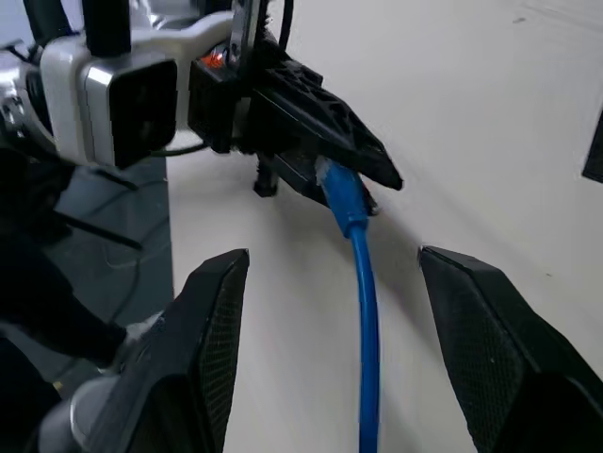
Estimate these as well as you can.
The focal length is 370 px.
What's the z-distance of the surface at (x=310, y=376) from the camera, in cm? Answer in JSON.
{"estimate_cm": 18.2}
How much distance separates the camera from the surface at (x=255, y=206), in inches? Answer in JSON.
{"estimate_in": 10.7}
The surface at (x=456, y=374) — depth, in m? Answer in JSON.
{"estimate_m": 0.081}
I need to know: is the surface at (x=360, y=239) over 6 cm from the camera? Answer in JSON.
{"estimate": true}
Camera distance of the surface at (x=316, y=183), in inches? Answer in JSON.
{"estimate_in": 6.7}
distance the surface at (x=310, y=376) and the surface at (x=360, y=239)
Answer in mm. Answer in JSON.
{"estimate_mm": 96}
